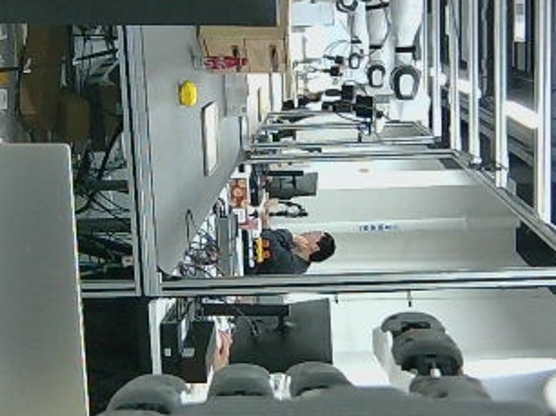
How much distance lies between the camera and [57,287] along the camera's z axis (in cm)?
83.8

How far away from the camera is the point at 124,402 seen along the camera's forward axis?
13.5 centimetres

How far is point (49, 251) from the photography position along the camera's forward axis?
82.7cm

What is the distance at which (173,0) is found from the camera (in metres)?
0.808

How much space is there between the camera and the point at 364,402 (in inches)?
4.21

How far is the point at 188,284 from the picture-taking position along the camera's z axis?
1.898 meters

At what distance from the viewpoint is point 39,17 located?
837 mm

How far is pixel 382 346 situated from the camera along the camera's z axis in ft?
0.668
